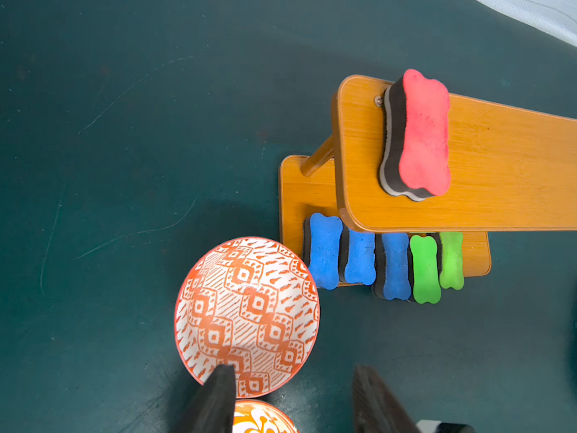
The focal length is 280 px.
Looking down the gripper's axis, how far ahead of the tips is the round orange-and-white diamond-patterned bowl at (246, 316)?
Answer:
0.136 metres.
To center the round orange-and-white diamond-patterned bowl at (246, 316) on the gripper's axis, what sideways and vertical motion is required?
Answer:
0.046 metres to the left and 0.102 metres down.
